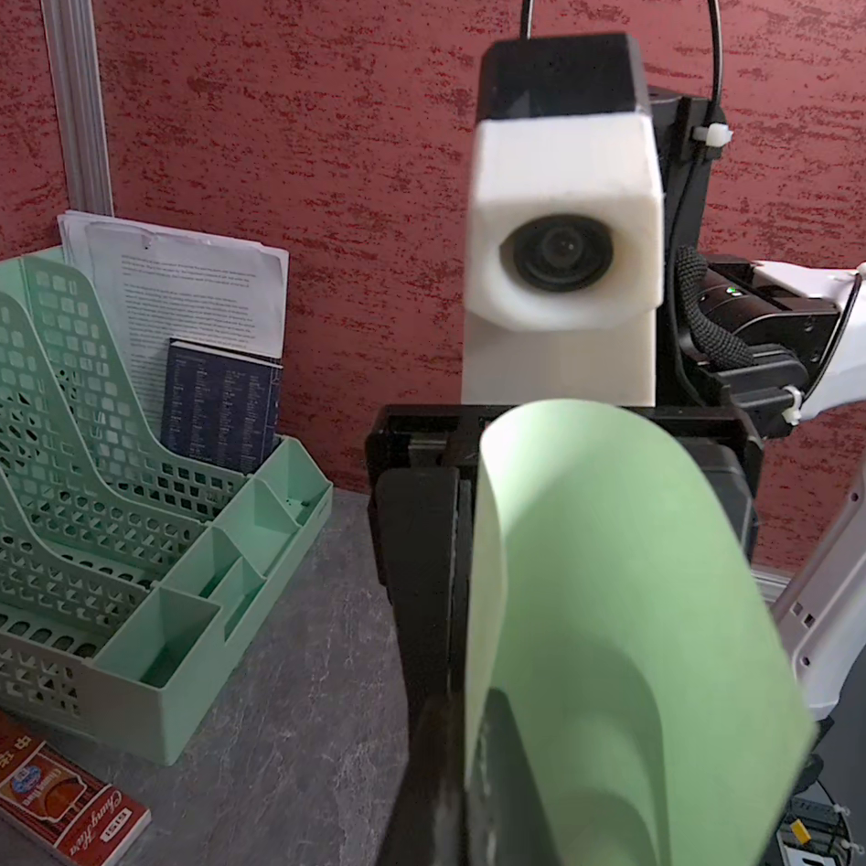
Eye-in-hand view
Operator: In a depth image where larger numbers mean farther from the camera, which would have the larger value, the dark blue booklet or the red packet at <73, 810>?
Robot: the dark blue booklet
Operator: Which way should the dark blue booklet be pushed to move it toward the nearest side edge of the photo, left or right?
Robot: left
